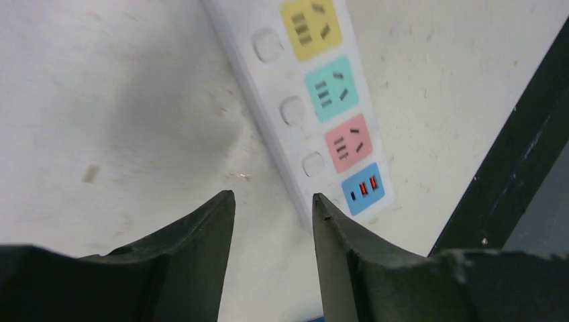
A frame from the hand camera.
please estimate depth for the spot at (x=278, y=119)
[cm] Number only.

18.3

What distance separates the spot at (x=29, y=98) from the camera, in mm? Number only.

155

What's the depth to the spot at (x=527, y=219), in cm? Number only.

39.9

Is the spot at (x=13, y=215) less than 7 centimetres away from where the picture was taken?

no

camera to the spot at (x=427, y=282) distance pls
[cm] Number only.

3.8

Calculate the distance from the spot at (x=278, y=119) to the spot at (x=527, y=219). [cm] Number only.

41.8

